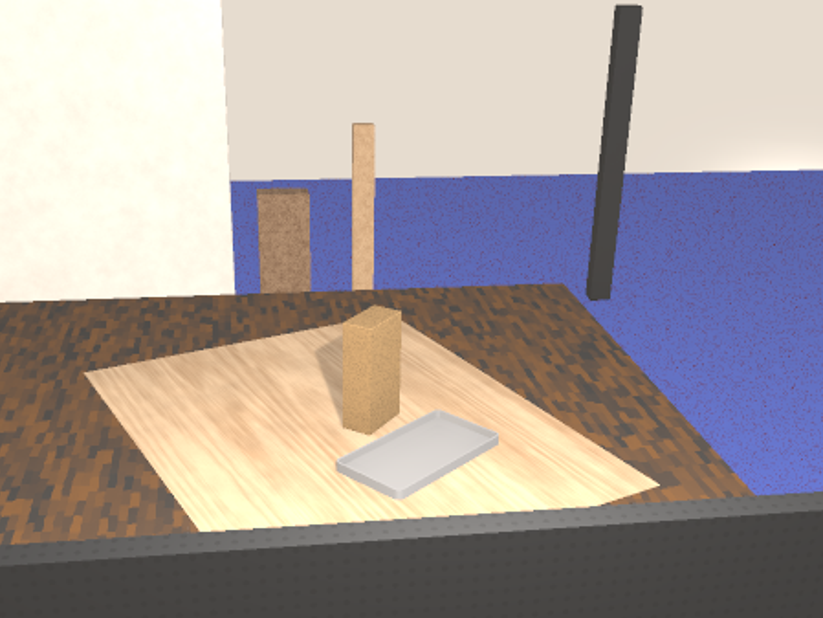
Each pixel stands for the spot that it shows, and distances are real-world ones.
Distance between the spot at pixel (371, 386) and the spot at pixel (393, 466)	9.3 cm
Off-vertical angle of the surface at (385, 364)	0 deg
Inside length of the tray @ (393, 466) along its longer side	15.8 cm
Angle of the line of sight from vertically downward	69 deg
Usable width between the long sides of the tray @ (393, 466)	8.2 cm
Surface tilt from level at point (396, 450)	1 deg
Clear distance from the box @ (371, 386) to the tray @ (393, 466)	2.3 cm
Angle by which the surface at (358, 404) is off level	90 deg
